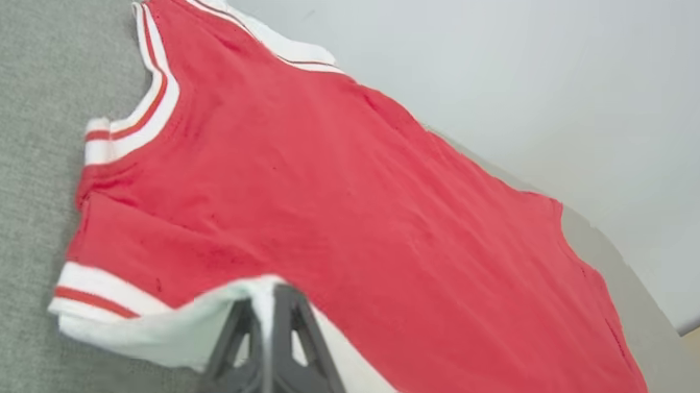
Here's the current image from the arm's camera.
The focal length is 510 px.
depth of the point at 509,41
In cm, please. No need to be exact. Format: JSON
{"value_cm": 74}
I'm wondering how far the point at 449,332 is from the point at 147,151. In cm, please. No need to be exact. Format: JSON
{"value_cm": 19}
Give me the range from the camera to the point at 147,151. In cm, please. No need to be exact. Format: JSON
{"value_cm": 23}
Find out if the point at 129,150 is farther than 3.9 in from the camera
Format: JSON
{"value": true}
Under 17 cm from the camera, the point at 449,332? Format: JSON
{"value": false}
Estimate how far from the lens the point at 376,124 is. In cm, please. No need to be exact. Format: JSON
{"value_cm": 42}
